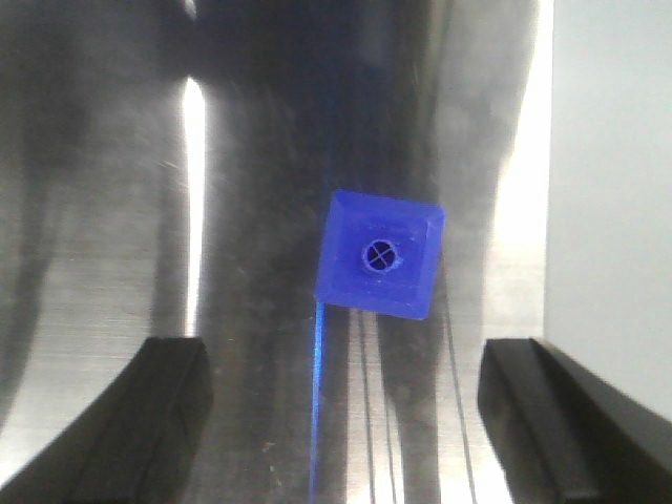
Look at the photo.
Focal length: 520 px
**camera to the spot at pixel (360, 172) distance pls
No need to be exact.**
~273 millimeters

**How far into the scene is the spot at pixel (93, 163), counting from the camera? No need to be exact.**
~277 millimeters

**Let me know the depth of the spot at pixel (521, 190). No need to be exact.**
~272 millimeters

